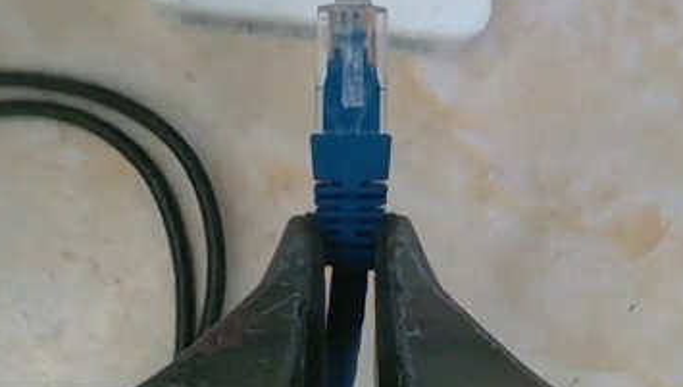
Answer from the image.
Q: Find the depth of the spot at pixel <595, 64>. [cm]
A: roughly 26.7 cm
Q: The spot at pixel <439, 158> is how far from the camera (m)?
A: roughly 0.255 m
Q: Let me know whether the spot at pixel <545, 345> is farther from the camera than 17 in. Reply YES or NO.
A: NO
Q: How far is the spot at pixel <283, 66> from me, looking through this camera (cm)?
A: roughly 25.3 cm
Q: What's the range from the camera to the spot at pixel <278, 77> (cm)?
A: roughly 25.3 cm
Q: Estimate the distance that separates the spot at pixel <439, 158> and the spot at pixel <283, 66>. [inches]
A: roughly 2.2 in
